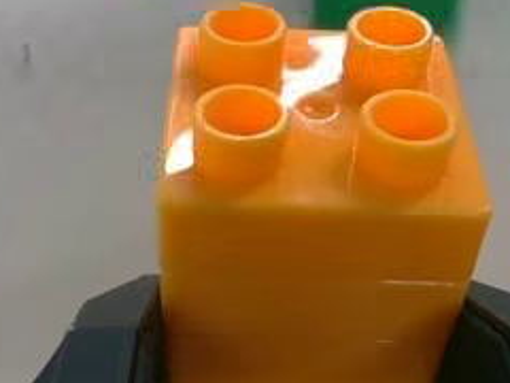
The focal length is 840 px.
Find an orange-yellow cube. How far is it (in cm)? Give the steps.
Pixel: (328, 201)
Edge pixels: (159, 213), (486, 223)
Size in the image = √((486 - 159)² + (223 - 213)²) = 327 px
True size ≈ 3.2 cm
Depth = focal length · true size / size in the image = 840 · 3.2 / 327 = 8.2 cm
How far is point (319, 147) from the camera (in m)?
0.088
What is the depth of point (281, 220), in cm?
8.3
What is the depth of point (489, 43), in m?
0.177
